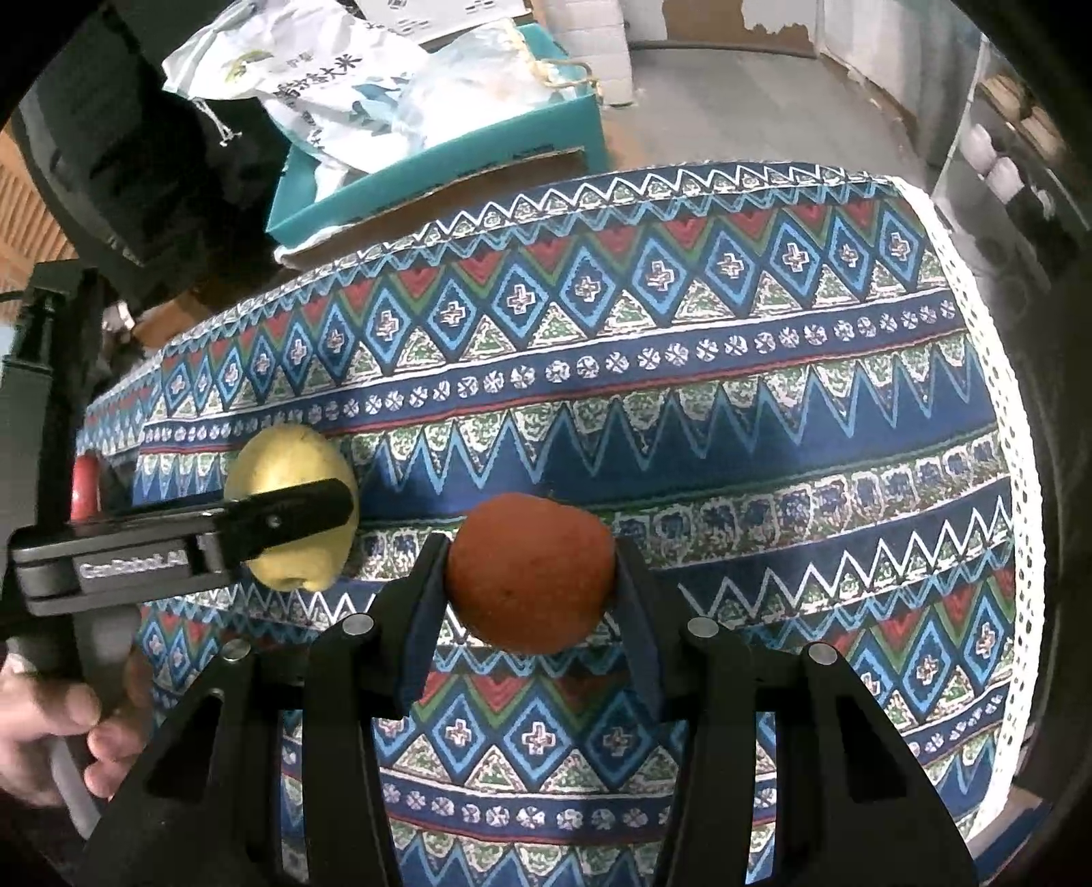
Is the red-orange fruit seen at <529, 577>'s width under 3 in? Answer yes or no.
Yes
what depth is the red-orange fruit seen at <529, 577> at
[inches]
4
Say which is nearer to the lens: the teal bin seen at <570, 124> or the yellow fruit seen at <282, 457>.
yellow fruit
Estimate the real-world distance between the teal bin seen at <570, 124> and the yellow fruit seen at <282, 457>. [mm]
350
